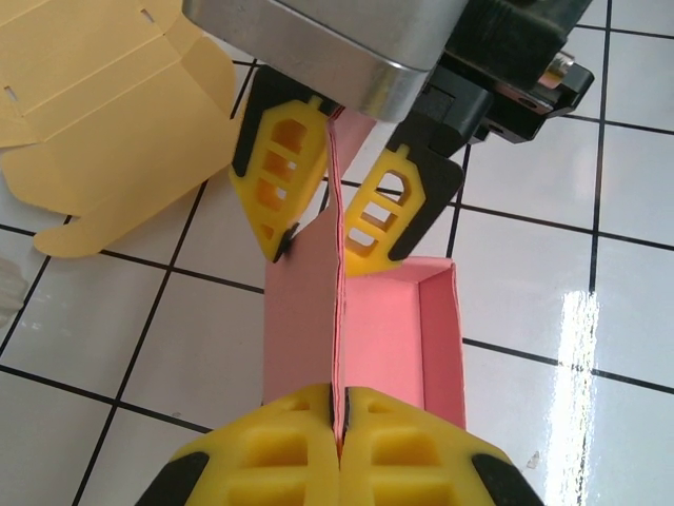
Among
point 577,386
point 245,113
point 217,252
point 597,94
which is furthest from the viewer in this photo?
point 597,94

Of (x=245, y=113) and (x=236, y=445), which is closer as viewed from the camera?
(x=236, y=445)

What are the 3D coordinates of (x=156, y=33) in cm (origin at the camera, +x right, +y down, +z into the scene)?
(-17.1, -21.2, 39.5)

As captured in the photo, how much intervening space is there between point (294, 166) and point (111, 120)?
11.66 inches

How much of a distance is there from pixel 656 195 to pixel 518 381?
0.582ft

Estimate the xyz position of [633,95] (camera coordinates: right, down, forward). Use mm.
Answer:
(244, -131, 337)

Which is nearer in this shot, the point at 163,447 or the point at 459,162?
the point at 163,447

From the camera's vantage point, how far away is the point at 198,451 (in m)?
0.064

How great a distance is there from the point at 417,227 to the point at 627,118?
0.300m

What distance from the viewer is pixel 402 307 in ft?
0.878

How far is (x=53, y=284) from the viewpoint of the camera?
31.6 cm

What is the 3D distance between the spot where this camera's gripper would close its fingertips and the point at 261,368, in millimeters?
202

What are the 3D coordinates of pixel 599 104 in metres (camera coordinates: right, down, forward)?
(0.216, -0.123, 0.337)

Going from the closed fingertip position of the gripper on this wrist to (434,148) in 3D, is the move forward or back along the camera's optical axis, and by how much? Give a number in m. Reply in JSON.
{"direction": "forward", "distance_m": 0.030}

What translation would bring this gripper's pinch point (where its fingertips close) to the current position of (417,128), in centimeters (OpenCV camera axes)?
(2.3, -7.2, 2.9)

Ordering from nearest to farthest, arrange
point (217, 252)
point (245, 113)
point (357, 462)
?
point (357, 462), point (245, 113), point (217, 252)

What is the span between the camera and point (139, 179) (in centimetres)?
32.4

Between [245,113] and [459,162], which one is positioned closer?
[245,113]

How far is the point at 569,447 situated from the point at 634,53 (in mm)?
325

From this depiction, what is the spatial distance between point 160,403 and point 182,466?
0.251 meters

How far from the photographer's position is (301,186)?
0.141m

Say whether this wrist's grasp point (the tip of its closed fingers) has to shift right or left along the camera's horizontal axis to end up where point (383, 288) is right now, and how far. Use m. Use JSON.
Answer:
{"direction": "right", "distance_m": 0.030}

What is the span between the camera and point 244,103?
14.23 inches

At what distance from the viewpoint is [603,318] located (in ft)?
0.916

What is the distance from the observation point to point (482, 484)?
0.183 feet

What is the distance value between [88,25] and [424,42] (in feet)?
1.507

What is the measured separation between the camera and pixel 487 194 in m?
0.316
